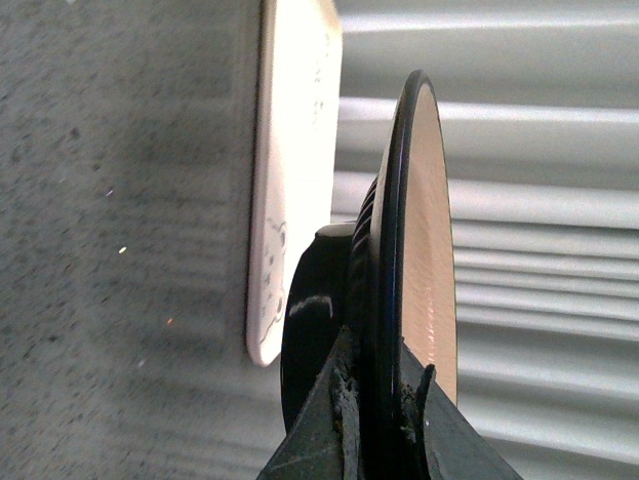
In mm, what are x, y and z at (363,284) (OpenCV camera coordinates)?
(10, 10, 96)

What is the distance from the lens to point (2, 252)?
0.125 meters

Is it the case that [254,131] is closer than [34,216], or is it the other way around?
[34,216]

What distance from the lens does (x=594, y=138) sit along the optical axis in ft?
1.741

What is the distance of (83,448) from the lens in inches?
6.42

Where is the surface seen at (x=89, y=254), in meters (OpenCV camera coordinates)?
(-0.091, 0.006, 0.161)

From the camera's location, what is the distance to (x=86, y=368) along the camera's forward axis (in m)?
0.162

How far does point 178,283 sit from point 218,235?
5.5cm

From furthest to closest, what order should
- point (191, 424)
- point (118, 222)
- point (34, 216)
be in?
point (191, 424) > point (118, 222) > point (34, 216)

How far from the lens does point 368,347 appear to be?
3.18 inches

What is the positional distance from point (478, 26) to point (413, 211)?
465mm

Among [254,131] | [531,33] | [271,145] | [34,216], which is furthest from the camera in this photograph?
[531,33]

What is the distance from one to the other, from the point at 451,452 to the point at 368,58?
0.625 meters

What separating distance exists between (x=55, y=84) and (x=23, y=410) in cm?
11.1

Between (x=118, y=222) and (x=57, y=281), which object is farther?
(x=118, y=222)

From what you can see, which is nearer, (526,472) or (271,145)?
(271,145)

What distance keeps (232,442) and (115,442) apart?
15.9 centimetres

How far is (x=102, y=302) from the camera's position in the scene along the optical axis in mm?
169

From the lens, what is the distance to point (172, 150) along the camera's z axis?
214 mm

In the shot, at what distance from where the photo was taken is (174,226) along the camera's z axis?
8.65 inches

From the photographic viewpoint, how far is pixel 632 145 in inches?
20.58

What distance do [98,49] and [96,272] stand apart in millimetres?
87

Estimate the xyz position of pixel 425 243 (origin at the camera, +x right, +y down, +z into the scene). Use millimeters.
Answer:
(56, 2, 215)
